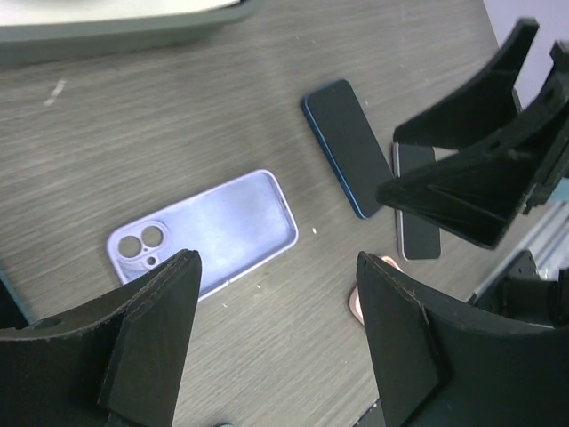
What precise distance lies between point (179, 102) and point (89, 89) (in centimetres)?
6.6

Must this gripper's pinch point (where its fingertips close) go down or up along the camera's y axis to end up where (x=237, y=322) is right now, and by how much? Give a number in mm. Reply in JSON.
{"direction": "down", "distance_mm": 72}

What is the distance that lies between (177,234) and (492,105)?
0.858 ft

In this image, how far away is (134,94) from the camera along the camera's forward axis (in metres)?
0.272

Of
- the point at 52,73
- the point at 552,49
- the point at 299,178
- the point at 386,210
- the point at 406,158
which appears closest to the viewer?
the point at 552,49

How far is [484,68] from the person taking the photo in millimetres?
256

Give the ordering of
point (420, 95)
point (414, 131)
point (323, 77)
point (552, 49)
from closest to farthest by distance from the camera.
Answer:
1. point (552, 49)
2. point (414, 131)
3. point (323, 77)
4. point (420, 95)

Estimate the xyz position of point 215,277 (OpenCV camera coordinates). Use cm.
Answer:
(-5.7, 5.0, 28.5)

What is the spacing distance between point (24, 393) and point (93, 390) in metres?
0.015

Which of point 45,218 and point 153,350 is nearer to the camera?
point 153,350

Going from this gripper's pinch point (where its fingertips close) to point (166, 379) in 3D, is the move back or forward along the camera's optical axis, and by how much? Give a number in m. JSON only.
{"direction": "back", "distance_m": 0.045}

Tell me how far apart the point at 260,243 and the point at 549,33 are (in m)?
0.609

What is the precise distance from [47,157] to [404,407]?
25.9 centimetres

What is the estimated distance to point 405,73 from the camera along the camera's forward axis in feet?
1.492

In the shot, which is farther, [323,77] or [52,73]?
[323,77]

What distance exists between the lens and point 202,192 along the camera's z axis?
11.43 inches

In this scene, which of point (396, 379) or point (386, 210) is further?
point (386, 210)

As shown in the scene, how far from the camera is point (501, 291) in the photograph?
48.9 centimetres

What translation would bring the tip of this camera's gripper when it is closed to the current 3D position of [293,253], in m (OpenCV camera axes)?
(0.011, 0.018, 0.182)

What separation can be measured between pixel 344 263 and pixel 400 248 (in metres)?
0.083

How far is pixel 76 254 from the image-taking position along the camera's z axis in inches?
9.40

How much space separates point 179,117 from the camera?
0.289 meters

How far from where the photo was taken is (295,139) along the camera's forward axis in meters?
0.348

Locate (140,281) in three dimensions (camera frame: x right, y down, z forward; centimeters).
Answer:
(-4.3, 1.9, 10.2)

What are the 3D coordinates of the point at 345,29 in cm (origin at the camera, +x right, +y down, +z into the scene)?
(7.0, -21.7, 40.6)

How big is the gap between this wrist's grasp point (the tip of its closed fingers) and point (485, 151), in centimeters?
12.9

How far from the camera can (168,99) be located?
286 mm
